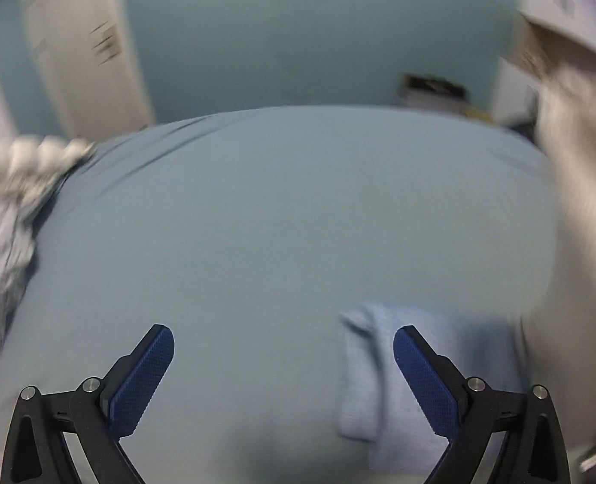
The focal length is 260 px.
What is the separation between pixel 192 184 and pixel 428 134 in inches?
24.76

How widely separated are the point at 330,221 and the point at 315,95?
4.641 ft

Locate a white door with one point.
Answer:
(83,46)

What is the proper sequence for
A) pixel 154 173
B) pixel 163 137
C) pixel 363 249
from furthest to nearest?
1. pixel 163 137
2. pixel 154 173
3. pixel 363 249

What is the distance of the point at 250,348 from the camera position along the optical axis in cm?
31.0

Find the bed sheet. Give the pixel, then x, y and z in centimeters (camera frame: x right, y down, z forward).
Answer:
[280, 218], at (-2.9, -3.9, 44.3)

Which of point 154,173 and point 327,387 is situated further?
point 154,173

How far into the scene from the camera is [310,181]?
506 millimetres

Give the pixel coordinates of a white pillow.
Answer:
[1,218]

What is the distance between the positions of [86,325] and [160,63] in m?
1.670

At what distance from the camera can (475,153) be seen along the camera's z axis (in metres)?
0.586

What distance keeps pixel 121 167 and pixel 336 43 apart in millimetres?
1367

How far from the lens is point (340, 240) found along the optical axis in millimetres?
405

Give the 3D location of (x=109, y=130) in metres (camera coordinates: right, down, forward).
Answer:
(-1.428, -0.870, 1.525)

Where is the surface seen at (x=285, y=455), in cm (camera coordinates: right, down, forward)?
(-1.0, 23.8, 22.4)

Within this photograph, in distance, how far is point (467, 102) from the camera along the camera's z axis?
4.642 feet

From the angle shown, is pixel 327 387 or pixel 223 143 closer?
pixel 327 387

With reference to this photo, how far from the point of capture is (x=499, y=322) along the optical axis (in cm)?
29.7

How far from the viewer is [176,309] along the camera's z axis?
1.130ft

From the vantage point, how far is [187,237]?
0.430 m
